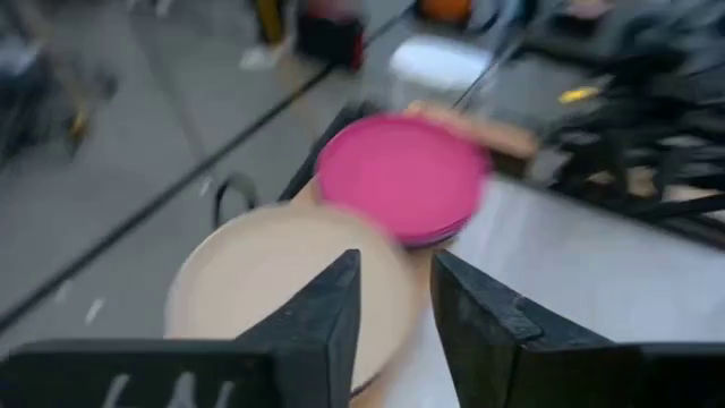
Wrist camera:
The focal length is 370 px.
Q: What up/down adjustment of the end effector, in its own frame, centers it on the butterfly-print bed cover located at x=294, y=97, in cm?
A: Not in frame.
